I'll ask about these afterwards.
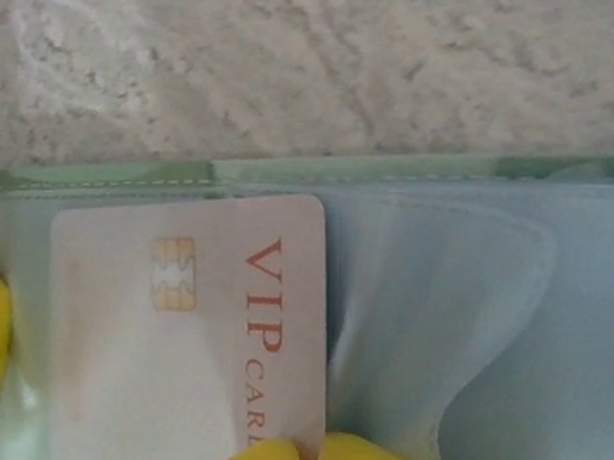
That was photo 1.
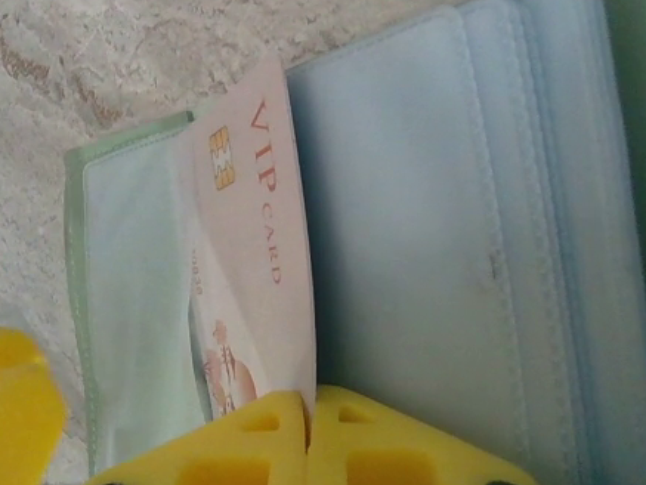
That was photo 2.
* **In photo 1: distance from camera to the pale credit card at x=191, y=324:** 103 millimetres
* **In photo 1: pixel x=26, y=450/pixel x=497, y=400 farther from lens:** pixel x=26, y=450
